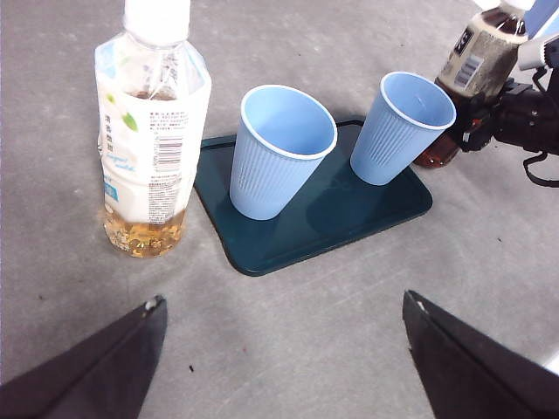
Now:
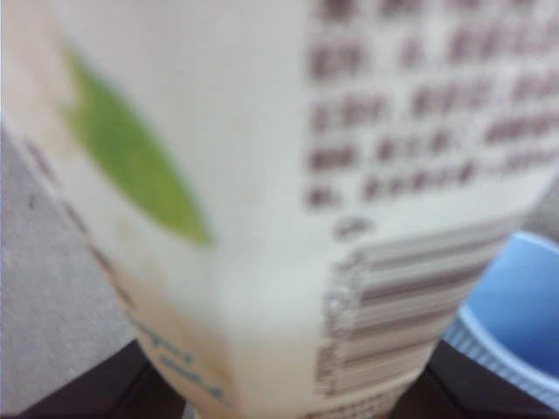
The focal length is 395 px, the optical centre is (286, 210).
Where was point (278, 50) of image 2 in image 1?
out of view
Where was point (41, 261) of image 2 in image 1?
out of view
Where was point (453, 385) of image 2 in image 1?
on the gripper
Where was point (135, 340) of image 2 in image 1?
on the gripper
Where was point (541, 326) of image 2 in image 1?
[300, 140]
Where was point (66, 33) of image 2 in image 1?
out of view
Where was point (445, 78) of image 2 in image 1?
out of view
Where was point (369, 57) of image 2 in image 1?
out of view
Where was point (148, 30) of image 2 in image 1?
out of view
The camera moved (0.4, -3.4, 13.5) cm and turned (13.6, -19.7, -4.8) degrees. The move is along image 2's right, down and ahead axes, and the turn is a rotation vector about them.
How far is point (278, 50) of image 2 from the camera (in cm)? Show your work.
In image 1: out of view, so can't triangulate
Depth ≈ 3.0 cm
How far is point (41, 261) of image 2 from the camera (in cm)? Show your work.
In image 1: out of view, so can't triangulate
Depth ≈ 29.6 cm
